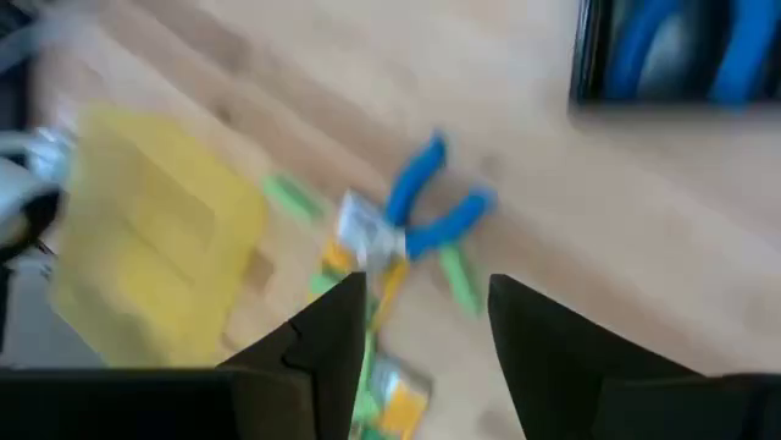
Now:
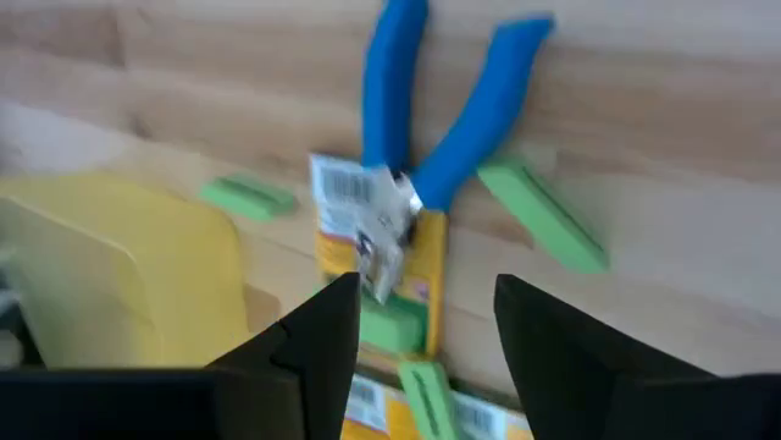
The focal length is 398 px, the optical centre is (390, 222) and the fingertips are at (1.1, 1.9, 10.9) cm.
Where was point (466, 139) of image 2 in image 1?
[443, 231]
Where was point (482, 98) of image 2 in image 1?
[458, 217]
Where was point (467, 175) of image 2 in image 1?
[436, 246]
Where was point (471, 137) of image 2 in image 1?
[446, 231]
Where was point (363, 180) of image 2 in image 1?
[374, 224]
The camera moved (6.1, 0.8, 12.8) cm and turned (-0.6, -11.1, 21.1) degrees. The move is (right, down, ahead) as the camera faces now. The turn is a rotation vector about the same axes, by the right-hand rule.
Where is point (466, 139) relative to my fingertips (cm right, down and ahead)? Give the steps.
Match in image 1: (443, 231)
Lens distortion: small
Without the rotation = (443, 231) rotated by (0.6, 11.1, -21.1) degrees = (522, 192)
Disparity in x = 522 - 466 = 56 px
Pixels from centre = 522 - 390 = 132 px
Depth = (focal length * move right - pixels from centre * move ahead) / disparity = (398 * 6.1 - 132 * 12.8) / 56 = (2427.8 - 1689.6) / 56 = 738.2 / 56 = 13.2 cm
Right of the camera = (x - centre x) * depth / focal length = (466 - 390) * 13.2 / 398 = 2.5 cm
Down from the camera = (y - centre y) * depth / focal length = (139 - 222) * 13.2 / 398 = -2.8 cm
From the fingertips = (right, down, depth) - fingertips = (2.5, -2.8, 13.2) - (1.1, 1.9, 10.9) = (1.4, -4.7, 2.3) cm
Would the fingertips close on that exact spot? no
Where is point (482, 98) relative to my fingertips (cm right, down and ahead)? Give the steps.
Match in image 1: (458, 217)
Lens distortion: small
Without the rotation = (458, 217) rotated by (0.6, 11.1, -21.1) degrees = (532, 173)
Disparity in y = 173 - 98 = 75 px
Pixels from centre = 173 - 222 = -49 px
Depth = (focal length * move down - pixels from centre * move ahead) / disparity = (398 * 0.8 - (-49) * 12.8) / 75 = (318.4 - (-627.2)) / 75 = 945.6 / 75 = 12.6 cm
Right of the camera = (x - centre x) * depth / focal length = (482 - 390) * 12.6 / 398 = 2.9 cm
Down from the camera = (y - centre y) * depth / focal length = (98 - 222) * 12.6 / 398 = -3.9 cm
From the fingertips = (right, down, depth) - fingertips = (2.9, -3.9, 12.6) - (1.1, 1.9, 10.9) = (1.8, -5.8, 1.7) cm
Would the fingertips close on that exact spot? no
